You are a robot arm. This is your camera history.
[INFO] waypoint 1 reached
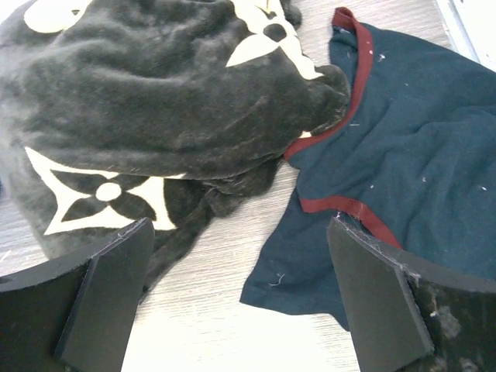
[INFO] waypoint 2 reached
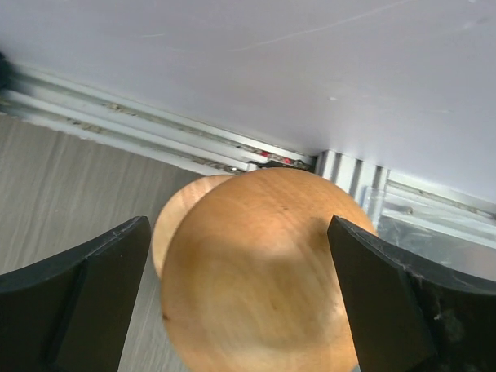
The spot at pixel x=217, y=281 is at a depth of 14.4 cm.
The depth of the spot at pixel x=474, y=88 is 19.9 cm.
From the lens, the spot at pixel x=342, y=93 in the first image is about 36.1 cm away.
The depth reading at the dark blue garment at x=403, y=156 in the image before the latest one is 32.9 cm.
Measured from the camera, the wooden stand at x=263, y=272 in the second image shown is 14.4 cm away.
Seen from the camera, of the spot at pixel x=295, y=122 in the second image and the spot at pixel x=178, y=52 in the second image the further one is the spot at pixel x=295, y=122 in the second image.
